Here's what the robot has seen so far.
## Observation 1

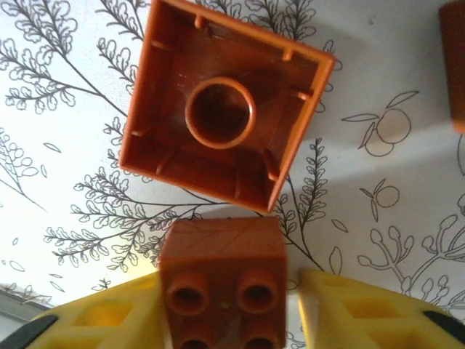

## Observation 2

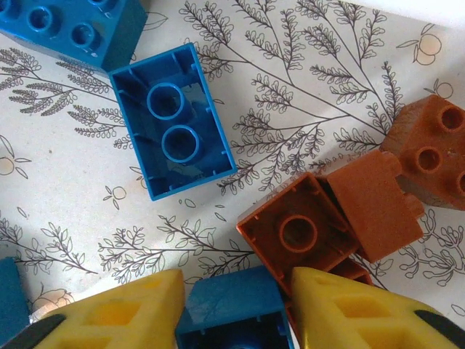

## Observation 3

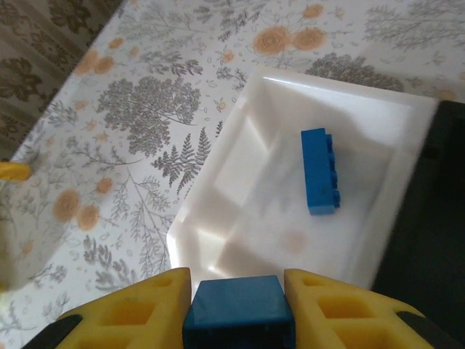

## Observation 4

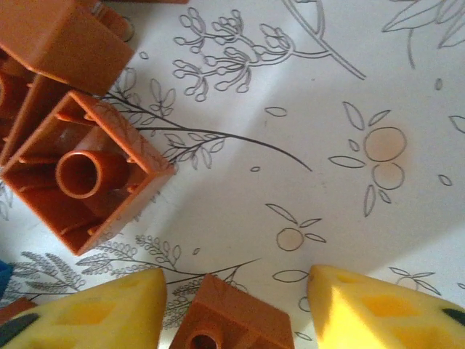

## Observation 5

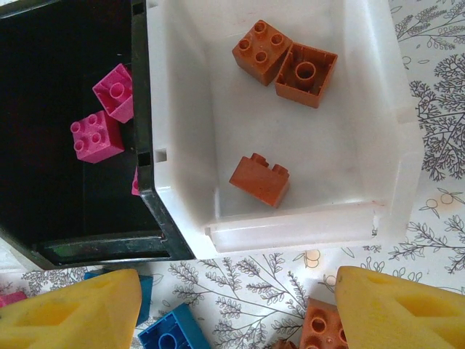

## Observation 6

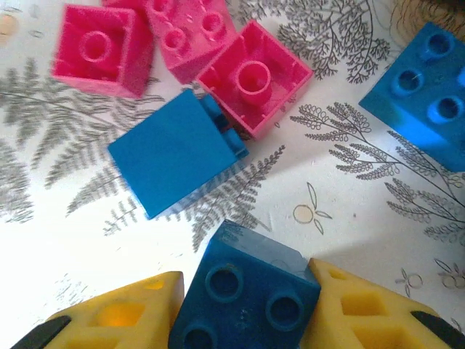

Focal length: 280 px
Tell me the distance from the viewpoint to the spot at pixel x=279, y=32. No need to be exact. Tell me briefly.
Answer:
The depth is 128 mm.
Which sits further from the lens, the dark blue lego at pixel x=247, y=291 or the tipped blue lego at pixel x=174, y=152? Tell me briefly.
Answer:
Farther: the tipped blue lego
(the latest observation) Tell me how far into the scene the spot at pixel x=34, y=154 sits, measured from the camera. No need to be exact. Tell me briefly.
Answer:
Somewhere near 143 mm.
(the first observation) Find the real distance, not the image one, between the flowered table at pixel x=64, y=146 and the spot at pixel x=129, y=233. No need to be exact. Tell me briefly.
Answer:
Around 31 mm, point to point.
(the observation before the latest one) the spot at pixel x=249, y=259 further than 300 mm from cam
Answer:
no
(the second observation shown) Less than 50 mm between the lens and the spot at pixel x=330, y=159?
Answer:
no
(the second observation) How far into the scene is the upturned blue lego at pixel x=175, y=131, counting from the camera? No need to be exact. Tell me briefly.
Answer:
Maybe 101 mm.
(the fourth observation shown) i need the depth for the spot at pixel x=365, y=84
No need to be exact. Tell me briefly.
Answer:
Depth: 88 mm.
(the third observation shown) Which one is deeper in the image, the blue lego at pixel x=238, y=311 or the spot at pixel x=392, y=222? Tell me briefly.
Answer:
The spot at pixel x=392, y=222, I'd say.
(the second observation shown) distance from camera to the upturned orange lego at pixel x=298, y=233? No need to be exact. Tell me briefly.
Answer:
102 mm, roughly.
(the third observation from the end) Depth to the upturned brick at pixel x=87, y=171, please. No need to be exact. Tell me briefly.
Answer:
Somewhere near 83 mm.
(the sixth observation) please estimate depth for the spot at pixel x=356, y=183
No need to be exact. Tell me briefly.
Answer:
I'd say 120 mm.
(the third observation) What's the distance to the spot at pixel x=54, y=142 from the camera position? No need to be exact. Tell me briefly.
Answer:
The depth is 378 mm.
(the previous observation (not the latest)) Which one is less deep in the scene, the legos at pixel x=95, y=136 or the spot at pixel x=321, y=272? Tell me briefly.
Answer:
The spot at pixel x=321, y=272 is nearer the lens.
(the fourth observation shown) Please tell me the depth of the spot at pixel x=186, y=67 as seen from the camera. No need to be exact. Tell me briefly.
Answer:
It's 93 mm away.
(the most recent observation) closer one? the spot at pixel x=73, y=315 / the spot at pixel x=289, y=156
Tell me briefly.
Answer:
The spot at pixel x=73, y=315, it seems.
